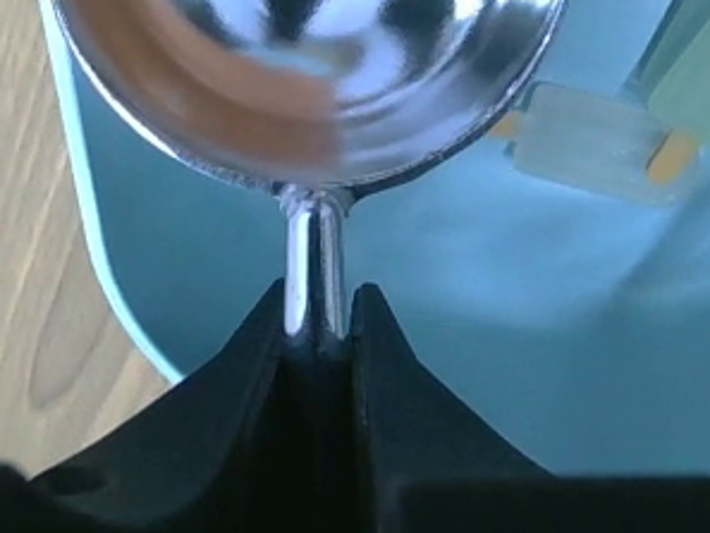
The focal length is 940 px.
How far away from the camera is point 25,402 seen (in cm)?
24.0

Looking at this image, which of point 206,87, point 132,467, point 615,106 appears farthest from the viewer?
point 615,106

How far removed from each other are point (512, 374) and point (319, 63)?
66 mm

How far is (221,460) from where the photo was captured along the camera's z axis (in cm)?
8.0

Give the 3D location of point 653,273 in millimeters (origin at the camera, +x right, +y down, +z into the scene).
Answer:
(50, 1, 158)

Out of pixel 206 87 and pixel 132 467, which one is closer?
pixel 132 467

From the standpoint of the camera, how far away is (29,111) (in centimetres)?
18.2

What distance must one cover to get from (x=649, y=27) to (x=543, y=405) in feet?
0.203

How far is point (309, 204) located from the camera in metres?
0.119

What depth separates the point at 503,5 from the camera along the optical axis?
0.115 metres

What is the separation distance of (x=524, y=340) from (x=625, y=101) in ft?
0.142

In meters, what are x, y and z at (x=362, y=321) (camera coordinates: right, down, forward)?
(0.001, 0.007, 0.124)

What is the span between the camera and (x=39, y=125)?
18.4cm

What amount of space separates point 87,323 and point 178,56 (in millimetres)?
113

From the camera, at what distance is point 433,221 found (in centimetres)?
16.3

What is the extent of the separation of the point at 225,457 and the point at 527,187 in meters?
0.093

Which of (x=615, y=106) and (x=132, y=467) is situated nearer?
(x=132, y=467)

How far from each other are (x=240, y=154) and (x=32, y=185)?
0.303ft

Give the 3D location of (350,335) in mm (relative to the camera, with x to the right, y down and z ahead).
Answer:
(-1, 9, 119)

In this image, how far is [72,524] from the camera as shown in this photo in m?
0.036

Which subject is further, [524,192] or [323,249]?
[524,192]

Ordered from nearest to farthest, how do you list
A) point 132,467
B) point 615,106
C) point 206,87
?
point 132,467 → point 206,87 → point 615,106

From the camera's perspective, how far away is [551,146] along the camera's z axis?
154 mm
